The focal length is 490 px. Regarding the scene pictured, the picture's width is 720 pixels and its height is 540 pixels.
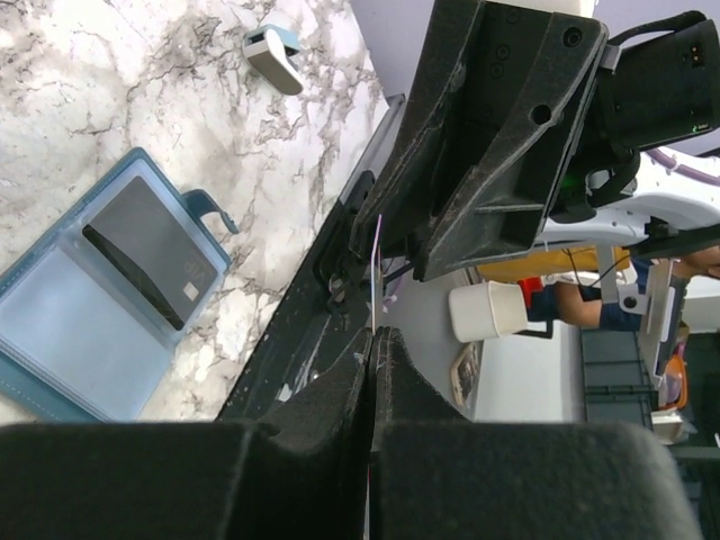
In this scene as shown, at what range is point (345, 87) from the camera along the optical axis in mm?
611

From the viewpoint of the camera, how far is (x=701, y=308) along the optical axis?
2.67 metres

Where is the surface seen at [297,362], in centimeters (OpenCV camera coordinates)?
(-5.6, 8.5, 45.1)

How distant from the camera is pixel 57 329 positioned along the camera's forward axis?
253mm

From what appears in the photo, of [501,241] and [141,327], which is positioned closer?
[501,241]

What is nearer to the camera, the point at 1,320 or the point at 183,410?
the point at 1,320

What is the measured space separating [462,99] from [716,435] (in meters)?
3.01

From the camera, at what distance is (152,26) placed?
346 millimetres

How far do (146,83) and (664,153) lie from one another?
0.40m

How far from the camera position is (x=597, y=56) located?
190 mm

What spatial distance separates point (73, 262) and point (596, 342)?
2.76m

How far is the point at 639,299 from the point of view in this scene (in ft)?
2.81

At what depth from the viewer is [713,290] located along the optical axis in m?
2.59

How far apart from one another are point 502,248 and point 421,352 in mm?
531

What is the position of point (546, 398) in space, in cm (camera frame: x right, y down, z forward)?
(98.5, 68.1, 248.9)

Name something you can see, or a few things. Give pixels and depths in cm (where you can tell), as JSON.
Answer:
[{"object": "card", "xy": [375, 264]}, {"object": "holder", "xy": [63, 326], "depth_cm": 25.5}]

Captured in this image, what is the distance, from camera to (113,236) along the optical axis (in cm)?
28.2

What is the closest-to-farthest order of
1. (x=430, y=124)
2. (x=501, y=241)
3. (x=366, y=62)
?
(x=430, y=124)
(x=501, y=241)
(x=366, y=62)
